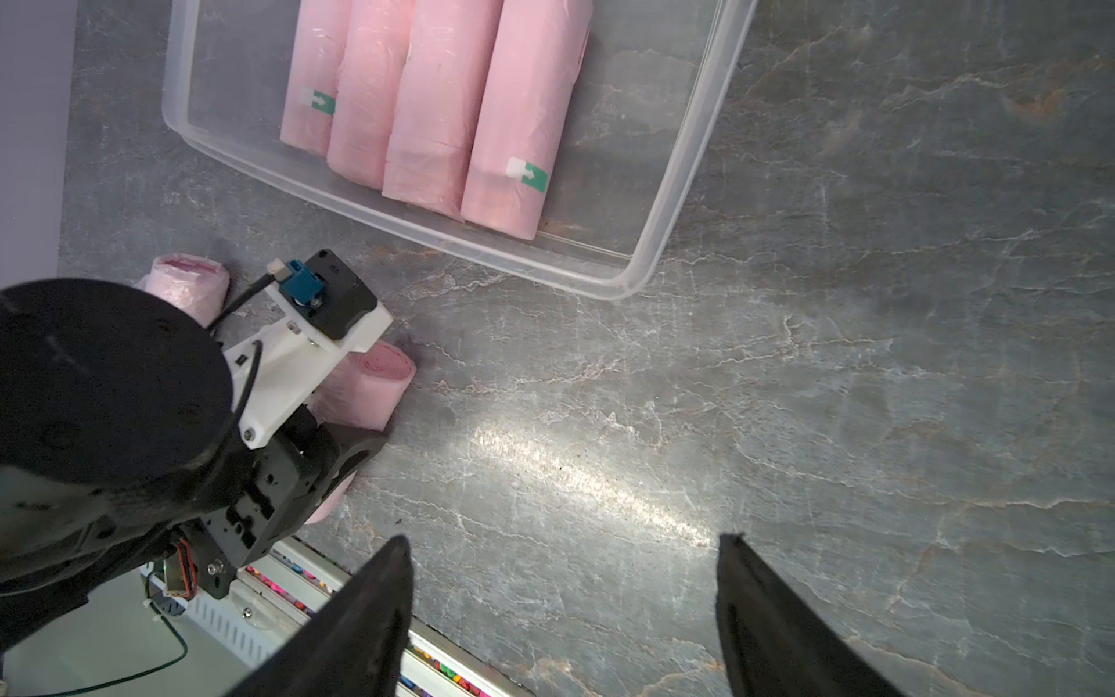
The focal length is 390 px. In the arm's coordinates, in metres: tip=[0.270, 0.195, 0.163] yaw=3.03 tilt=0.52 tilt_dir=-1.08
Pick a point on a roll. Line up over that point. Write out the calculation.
Roll: at (543, 27)
Spot straight below the gripper: (637, 420)
Gap right in the picture ≈ -0.043 m
Gap up in the picture ≈ 0.191 m
Picture right, in the arm's axes = (cos(yaw), sin(yaw)) = (cos(3.03), sin(3.03)) = (-0.994, 0.111)
Picture up, in the arm's axes = (-sin(yaw), cos(yaw)) = (-0.111, -0.994)
Move = gap right · picture right + gap up · picture up = -0.043 · (-0.994, 0.111) + 0.191 · (-0.111, -0.994) = (0.022, -0.195) m
Target = tip + move = (0.270, 0.195) + (0.022, -0.195) = (0.292, 0.000) m
Length of the move = √(0.022² + (-0.195)²) = 0.196 m
Already lined up (within 0.02 m)? 0.196 ≥ 0.02, so no
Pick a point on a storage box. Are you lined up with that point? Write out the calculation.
Storage box: at (664, 47)
Spot straight below the gripper: (637, 420)
Gap right in the picture ≈ 0.012 m
Gap up in the picture ≈ 0.204 m
Picture right, in the arm's axes = (cos(yaw), sin(yaw)) = (cos(3.03), sin(3.03)) = (-0.994, 0.111)
Picture up, in the arm's axes = (-sin(yaw), cos(yaw)) = (-0.111, -0.994)
Move = gap right · picture right + gap up · picture up = 0.012 · (-0.994, 0.111) + 0.204 · (-0.111, -0.994) = (-0.035, -0.201) m
Target = tip + move = (0.270, 0.195) + (-0.035, -0.201) = (0.235, -0.006) m
Length of the move = √((-0.035)² + (-0.201)²) = 0.204 m
Lined up (within 0.02 m)? 0.204 ≥ 0.02, so no
